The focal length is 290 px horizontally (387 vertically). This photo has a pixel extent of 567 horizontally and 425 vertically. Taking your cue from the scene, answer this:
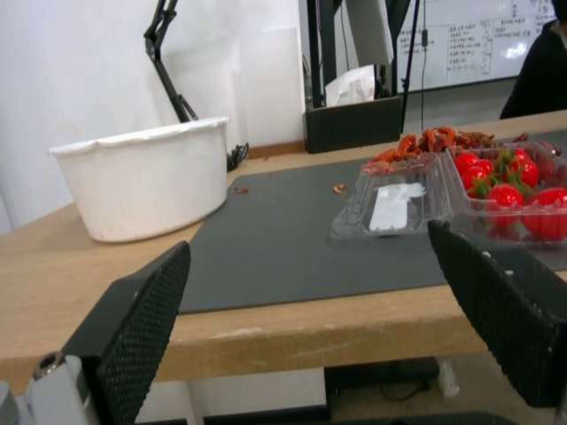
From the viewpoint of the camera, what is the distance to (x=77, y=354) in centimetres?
6.8

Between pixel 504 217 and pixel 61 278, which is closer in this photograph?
pixel 504 217

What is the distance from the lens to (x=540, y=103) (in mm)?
1552

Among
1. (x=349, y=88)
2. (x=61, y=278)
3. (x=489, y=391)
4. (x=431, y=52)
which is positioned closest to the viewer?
(x=61, y=278)

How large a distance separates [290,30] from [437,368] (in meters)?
1.028

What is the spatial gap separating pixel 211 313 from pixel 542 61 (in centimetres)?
207.6

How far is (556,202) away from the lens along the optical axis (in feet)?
0.655

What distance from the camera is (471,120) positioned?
8.734ft

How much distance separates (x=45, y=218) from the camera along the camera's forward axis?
1.688ft

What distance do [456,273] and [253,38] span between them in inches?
28.13

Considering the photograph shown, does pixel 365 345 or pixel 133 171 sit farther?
pixel 133 171

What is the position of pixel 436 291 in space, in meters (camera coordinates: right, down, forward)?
(0.101, 0.037, 0.188)

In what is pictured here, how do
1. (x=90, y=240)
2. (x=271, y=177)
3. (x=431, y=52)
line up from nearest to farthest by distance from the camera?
(x=90, y=240) → (x=271, y=177) → (x=431, y=52)

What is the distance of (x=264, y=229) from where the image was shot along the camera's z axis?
321 mm

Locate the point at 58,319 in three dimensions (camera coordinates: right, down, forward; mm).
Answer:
(-179, 62, 227)

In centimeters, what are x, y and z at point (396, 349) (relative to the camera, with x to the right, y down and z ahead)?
(6.9, 6.1, 17.3)

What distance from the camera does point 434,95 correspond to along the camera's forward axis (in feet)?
8.614

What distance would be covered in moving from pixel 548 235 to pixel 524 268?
17.1cm

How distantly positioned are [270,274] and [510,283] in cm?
17.5

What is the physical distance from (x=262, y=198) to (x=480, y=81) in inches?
109.14

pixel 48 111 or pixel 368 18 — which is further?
pixel 368 18

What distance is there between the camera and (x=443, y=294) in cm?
18.3

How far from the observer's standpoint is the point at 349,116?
26.71 inches
